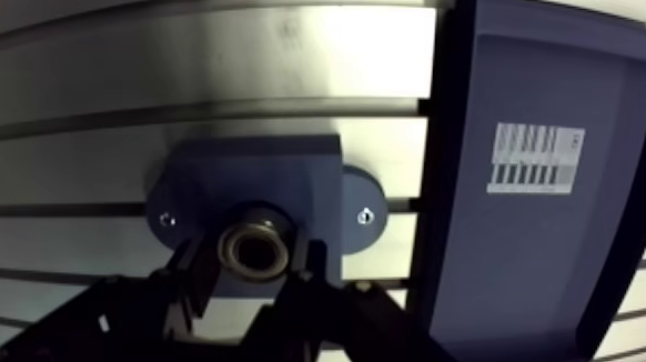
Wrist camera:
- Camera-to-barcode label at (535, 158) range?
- 18.9 centimeters
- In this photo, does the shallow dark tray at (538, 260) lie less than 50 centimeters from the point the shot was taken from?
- yes
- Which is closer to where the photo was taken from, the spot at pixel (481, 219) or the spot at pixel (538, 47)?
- the spot at pixel (538, 47)
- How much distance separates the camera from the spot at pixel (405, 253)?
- 21.9 centimeters
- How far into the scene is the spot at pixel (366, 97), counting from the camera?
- 18.4 centimeters
